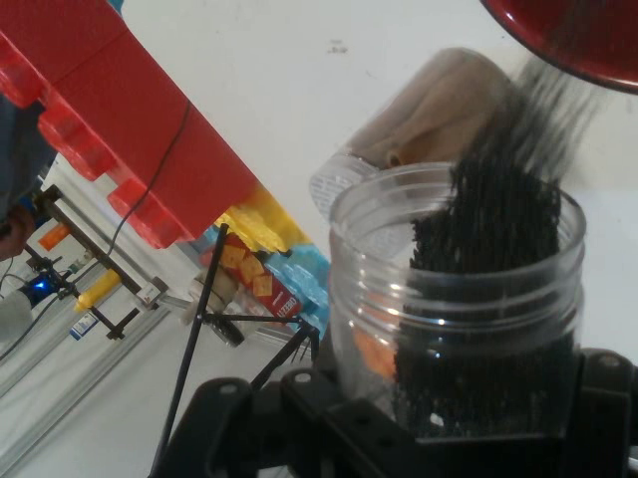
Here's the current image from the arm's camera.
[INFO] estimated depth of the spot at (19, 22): 82.5 centimeters.
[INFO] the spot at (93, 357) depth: 257.9 centimeters.
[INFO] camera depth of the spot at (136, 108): 88.1 centimeters.
